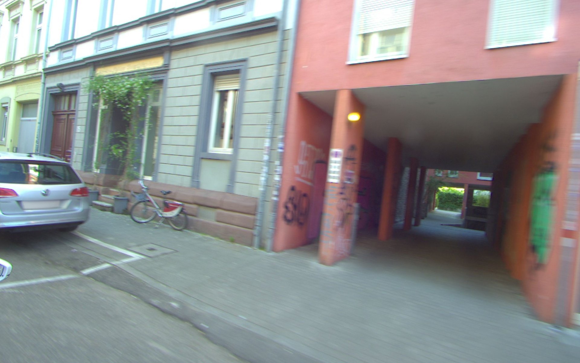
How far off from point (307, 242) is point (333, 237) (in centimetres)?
160

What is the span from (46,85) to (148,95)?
718 centimetres

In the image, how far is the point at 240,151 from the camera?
660 centimetres

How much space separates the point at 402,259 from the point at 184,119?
6230 millimetres

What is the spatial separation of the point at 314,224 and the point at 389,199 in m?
3.17

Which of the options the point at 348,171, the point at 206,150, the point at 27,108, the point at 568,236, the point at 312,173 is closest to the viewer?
the point at 568,236

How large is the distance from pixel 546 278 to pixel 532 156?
3149 millimetres

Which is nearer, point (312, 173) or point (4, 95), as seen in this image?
point (312, 173)

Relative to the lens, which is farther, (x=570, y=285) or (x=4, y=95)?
(x=4, y=95)

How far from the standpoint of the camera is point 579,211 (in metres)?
3.76

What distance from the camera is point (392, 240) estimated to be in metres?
9.53

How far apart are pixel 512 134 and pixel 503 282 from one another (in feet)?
11.3

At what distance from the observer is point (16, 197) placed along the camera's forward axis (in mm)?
4632

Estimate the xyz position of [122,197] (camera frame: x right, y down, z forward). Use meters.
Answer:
(-4.82, 0.20, 8.54)

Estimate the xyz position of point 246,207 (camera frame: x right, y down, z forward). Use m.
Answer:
(-0.95, 0.37, 6.29)

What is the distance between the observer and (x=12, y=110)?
533 inches

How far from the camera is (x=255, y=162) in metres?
6.37

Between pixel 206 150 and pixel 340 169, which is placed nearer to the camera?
pixel 340 169

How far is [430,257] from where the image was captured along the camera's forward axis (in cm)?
730

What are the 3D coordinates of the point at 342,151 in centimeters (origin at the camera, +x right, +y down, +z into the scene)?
(92, -66, 539)

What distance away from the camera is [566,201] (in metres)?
3.81

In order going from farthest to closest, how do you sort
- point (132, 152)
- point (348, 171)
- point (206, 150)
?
point (132, 152)
point (206, 150)
point (348, 171)

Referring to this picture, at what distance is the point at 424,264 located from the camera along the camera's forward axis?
6.47 m
